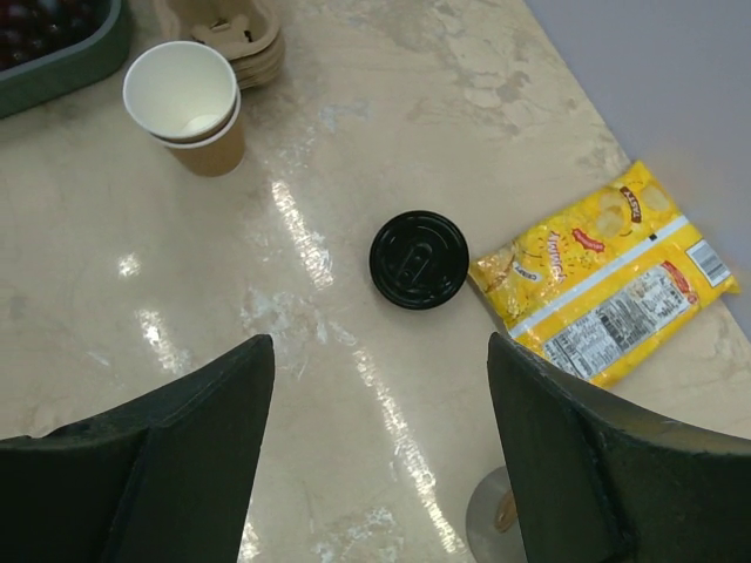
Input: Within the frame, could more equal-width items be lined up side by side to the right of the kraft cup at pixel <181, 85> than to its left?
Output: Yes.
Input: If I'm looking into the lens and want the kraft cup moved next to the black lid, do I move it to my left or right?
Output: Left.
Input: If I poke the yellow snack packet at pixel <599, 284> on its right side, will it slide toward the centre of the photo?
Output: Yes.
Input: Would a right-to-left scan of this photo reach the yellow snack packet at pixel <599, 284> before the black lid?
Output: Yes.
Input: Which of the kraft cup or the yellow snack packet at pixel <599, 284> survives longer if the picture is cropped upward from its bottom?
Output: The kraft cup.
